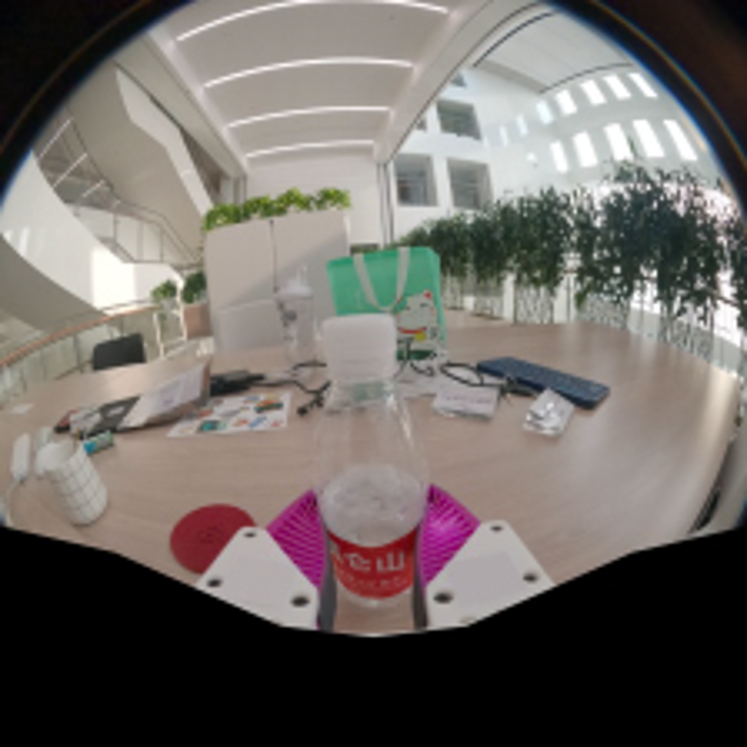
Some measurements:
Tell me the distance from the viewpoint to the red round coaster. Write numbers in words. Nineteen centimetres.
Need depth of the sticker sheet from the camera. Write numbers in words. Forty-five centimetres.
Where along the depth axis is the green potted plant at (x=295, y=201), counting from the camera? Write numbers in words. Two hundred fifty-four centimetres.
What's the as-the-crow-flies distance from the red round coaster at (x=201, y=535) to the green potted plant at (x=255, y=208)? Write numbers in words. Three hundred fourteen centimetres.
